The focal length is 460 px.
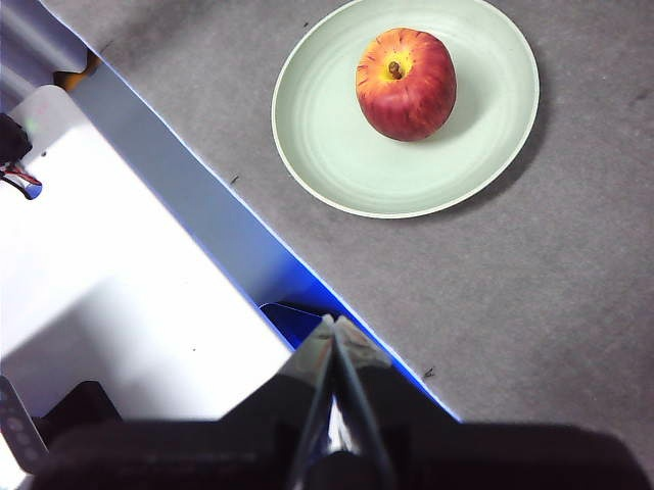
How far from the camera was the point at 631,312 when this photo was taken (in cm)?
29.3

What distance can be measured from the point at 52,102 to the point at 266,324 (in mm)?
336

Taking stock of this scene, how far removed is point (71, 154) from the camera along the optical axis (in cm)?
45.2

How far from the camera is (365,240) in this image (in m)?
0.348

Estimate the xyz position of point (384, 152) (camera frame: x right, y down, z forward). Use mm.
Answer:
(39, -72, 364)

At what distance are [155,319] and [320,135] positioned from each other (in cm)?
20.5

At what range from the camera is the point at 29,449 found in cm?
35.4

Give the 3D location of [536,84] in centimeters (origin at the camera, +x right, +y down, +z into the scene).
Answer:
(14.3, -11.3, 32.9)

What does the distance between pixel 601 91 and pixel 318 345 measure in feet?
1.089

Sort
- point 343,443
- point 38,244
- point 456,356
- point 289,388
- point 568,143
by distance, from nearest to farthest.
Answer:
point 289,388 < point 343,443 < point 456,356 < point 568,143 < point 38,244

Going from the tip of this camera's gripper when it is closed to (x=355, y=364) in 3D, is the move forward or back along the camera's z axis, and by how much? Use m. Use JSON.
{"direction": "back", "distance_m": 0.032}

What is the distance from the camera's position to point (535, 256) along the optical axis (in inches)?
12.45

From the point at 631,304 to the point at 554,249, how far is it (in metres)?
0.056

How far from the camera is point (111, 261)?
1.338 ft

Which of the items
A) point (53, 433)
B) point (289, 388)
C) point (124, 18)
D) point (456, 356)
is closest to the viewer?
point (289, 388)

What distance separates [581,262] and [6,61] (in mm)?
1547

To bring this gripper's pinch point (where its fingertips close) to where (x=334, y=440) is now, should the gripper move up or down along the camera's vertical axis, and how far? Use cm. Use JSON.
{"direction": "down", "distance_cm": 2.7}

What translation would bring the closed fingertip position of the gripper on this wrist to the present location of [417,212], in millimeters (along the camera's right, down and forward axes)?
(59, -48, 194)

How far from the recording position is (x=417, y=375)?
0.312 m

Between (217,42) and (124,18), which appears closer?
(217,42)

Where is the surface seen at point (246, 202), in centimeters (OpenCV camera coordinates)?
(-7.3, -3.4, 38.0)

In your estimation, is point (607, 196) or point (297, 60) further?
point (297, 60)

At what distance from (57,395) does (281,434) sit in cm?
40.7

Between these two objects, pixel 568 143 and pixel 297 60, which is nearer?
pixel 568 143

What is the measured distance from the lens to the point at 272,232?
0.368 m

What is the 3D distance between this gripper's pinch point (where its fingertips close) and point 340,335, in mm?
16

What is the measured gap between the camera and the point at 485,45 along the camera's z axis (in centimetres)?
36.2
